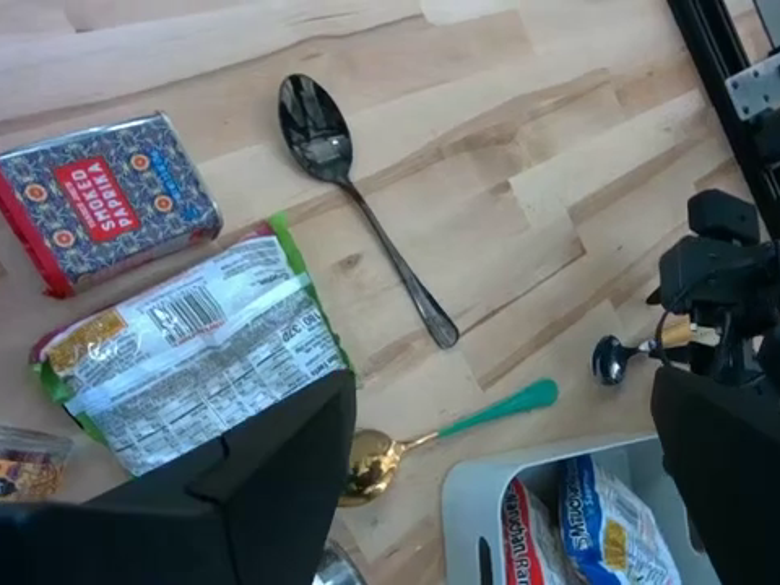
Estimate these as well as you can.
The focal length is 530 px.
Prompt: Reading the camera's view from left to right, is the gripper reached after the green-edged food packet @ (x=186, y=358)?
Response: yes

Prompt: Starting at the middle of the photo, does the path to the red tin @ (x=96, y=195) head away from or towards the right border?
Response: away from

